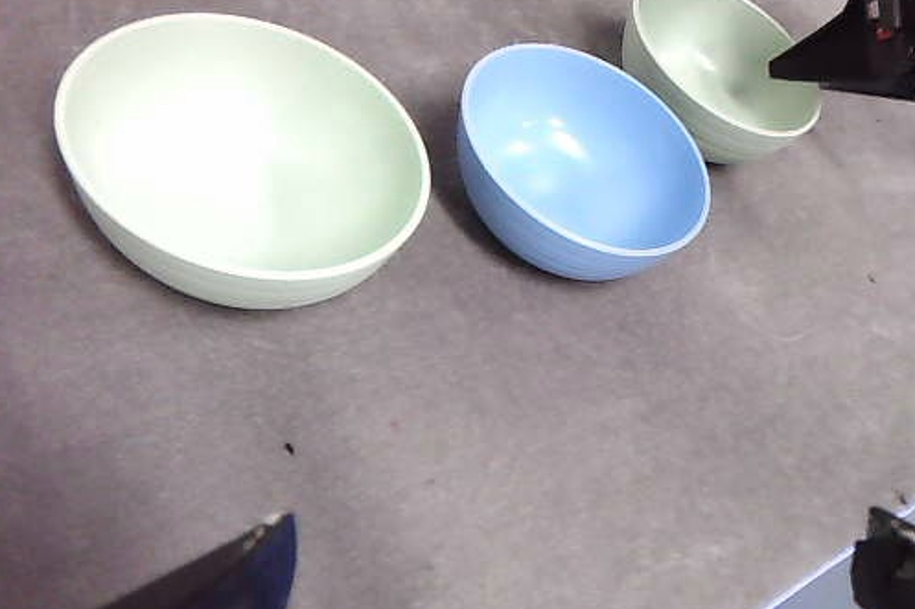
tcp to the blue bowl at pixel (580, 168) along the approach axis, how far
37.0 centimetres
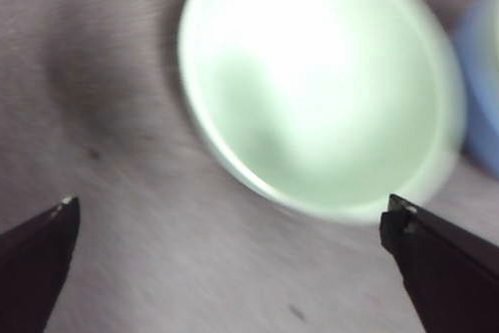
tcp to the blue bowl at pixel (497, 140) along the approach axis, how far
11.3 centimetres
